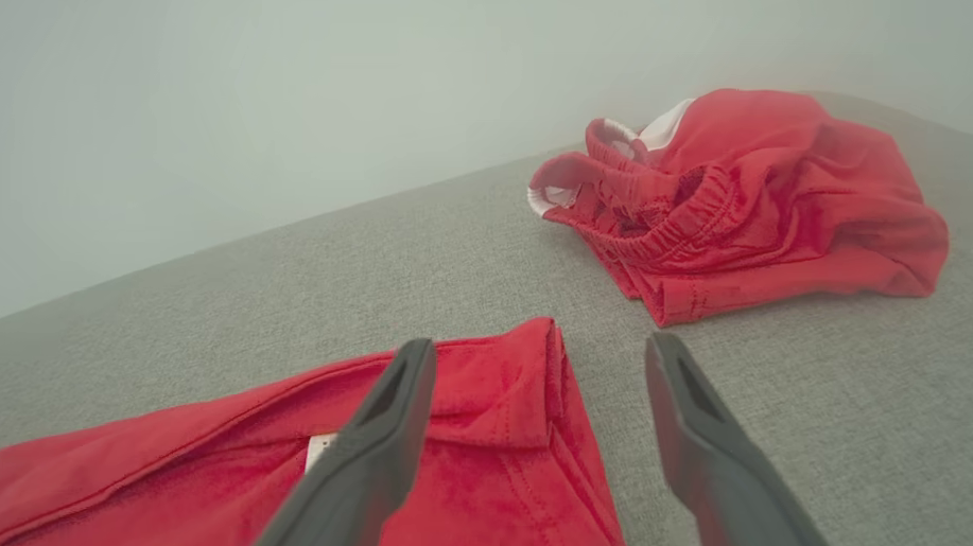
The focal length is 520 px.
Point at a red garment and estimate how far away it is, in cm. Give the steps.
Position in the image: (743, 208)
Edge pixels: (561, 222), (915, 182)
Size in the image = √((915 - 561)² + (222 - 182)²) = 356 px
Real size ≈ 16.3 cm
Depth = focal length × real size / size in the image = 520 × 16.3 / 356 = 23.8 cm
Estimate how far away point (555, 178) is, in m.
0.29
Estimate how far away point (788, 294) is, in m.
0.23
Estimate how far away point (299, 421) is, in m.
0.20
